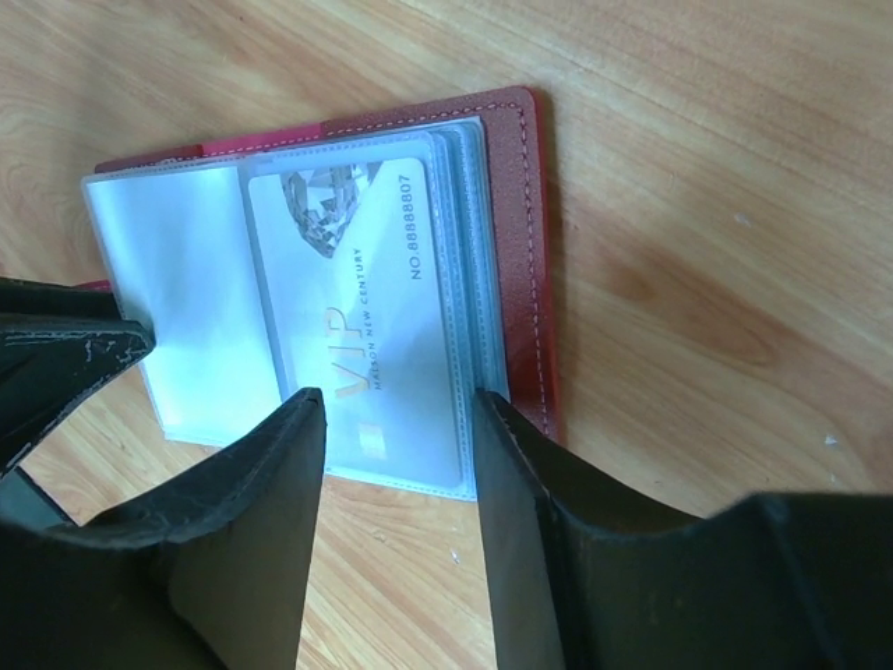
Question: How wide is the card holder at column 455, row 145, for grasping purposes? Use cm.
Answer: Just about 9.9 centimeters.

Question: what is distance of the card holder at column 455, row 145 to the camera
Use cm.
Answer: Maybe 13.3 centimeters.

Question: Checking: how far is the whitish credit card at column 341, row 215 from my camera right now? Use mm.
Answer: Around 148 millimeters.

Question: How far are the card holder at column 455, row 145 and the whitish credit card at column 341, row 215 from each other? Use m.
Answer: 0.033 meters or so.

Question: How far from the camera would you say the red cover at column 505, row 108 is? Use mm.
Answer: Maybe 130 millimeters.

